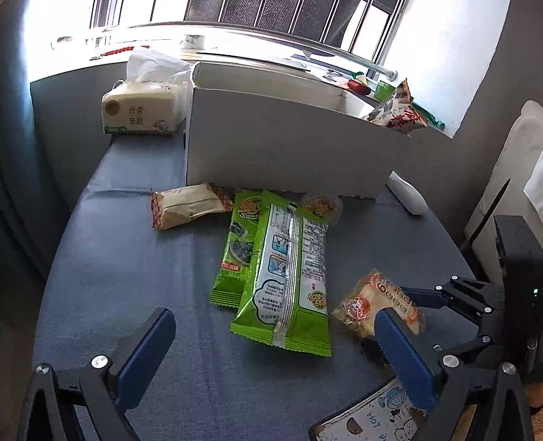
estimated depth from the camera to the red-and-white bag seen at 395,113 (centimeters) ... 25.3
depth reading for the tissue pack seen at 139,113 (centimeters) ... 31.4
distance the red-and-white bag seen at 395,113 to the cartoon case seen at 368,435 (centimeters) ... 33.3
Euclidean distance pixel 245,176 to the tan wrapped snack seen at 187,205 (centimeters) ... 8.4
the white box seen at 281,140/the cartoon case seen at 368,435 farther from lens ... white box
